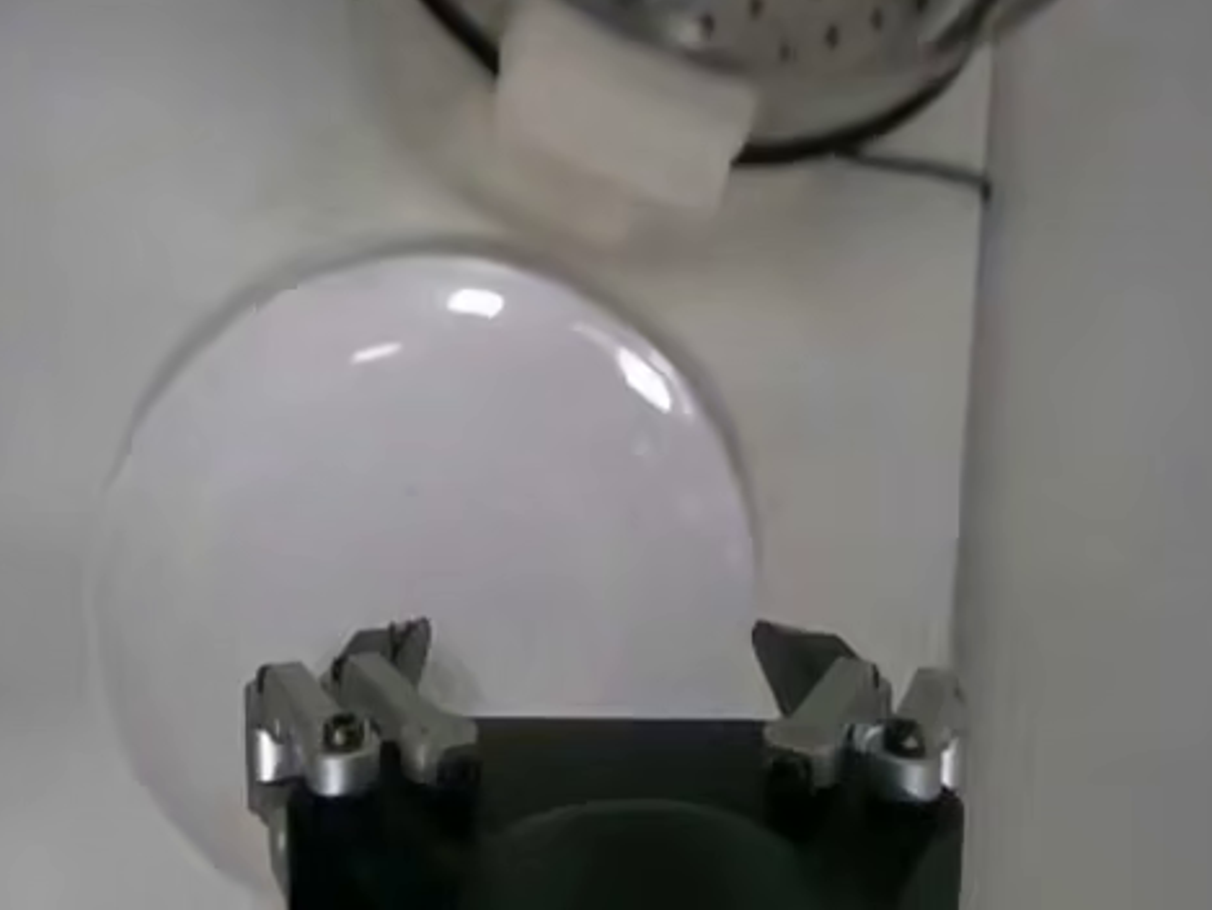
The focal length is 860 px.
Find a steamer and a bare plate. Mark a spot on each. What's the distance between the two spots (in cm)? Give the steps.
Steamer: at (830, 24), depth ≈ 35.2 cm
Bare plate: at (414, 528), depth ≈ 43.0 cm
Difference across the image ≈ 28.3 cm
Depth difference = 43.0 − 35.2 = 7.8 cm
Distance = √(difference across the image² + depth difference²) = √(28.3² + 7.8²) = 29.4 cm
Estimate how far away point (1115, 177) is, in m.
0.453
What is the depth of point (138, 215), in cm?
42.3
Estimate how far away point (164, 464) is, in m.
0.394
